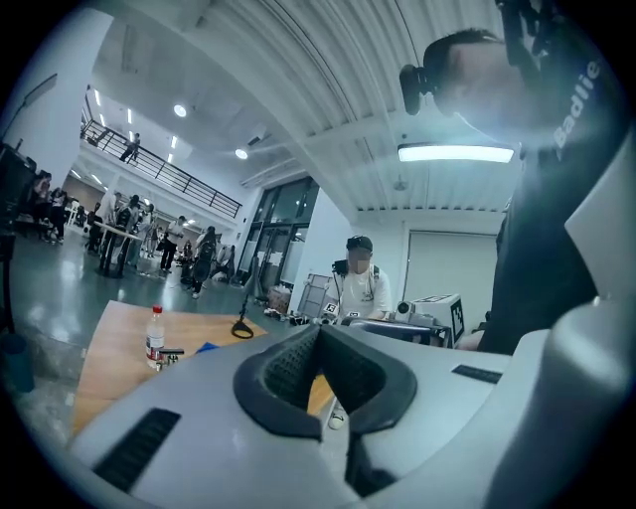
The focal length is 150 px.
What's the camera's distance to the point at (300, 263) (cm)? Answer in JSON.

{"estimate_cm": 356.0}

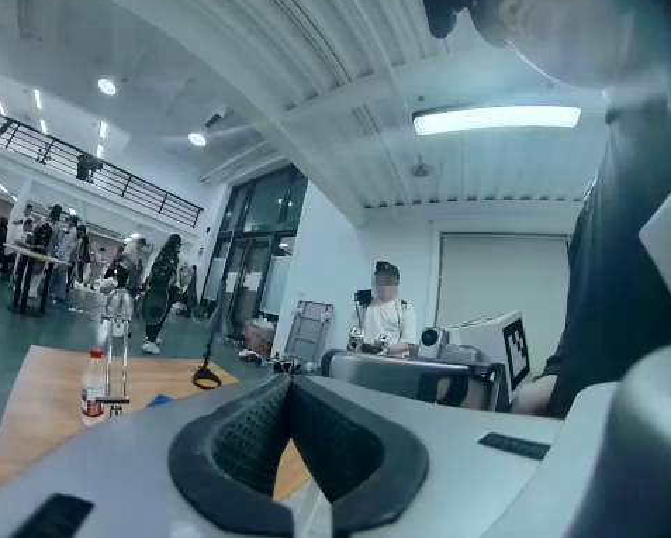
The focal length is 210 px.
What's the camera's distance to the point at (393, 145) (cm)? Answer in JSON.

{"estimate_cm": 195.1}

